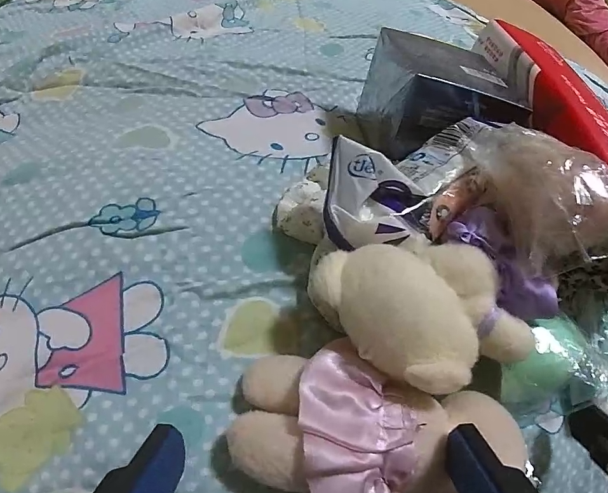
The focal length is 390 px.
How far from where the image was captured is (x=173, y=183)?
0.172 meters

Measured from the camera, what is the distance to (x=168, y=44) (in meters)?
0.245

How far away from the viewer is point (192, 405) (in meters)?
0.121

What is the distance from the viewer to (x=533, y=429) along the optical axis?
5.65 inches

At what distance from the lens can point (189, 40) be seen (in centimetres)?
25.4

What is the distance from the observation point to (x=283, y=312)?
151 mm

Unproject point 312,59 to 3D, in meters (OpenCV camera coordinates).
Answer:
(0.005, -0.145, 0.276)

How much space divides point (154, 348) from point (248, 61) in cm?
20.7

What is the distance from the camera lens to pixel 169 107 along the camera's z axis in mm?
206

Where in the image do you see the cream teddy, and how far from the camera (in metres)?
(385, 381), 0.114 metres

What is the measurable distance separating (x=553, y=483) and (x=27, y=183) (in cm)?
29.3

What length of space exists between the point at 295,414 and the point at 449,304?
0.200 feet

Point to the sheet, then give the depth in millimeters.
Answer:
(4, 166), 159 millimeters

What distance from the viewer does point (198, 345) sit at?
0.441 feet

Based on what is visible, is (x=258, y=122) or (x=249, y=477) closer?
(x=249, y=477)

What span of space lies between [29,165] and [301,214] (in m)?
0.143

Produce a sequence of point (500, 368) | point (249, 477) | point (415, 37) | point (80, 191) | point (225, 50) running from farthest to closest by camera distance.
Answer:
point (225, 50) > point (415, 37) > point (80, 191) > point (500, 368) > point (249, 477)

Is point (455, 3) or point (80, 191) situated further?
point (455, 3)

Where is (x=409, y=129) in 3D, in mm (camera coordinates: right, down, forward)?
(54, -64, 195)
